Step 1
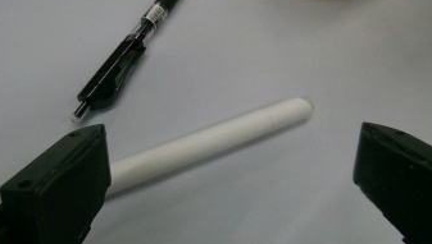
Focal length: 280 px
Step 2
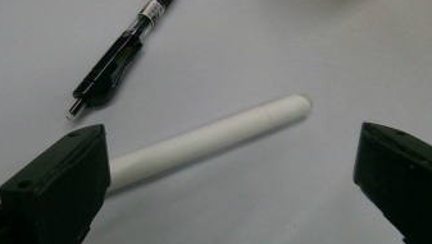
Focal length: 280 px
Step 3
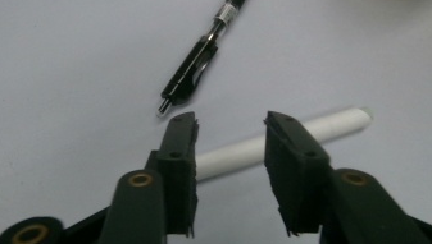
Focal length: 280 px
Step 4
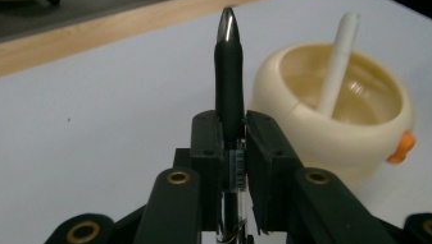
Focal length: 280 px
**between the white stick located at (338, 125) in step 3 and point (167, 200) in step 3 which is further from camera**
white stick located at (338, 125) in step 3

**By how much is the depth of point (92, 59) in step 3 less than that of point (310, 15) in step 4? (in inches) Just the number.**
10.5

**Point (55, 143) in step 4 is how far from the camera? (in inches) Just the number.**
9.4

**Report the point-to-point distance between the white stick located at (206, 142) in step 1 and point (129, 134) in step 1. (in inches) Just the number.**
1.6

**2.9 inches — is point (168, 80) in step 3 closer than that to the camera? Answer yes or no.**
no

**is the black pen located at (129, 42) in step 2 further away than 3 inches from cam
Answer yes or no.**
yes

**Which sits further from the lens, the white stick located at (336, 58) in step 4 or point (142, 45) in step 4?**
point (142, 45) in step 4

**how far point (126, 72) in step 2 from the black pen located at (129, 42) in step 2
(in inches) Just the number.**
0.7

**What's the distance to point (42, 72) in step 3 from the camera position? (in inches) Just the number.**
6.6

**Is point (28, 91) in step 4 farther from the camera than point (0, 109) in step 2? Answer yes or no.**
yes

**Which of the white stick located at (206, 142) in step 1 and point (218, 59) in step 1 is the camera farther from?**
point (218, 59) in step 1

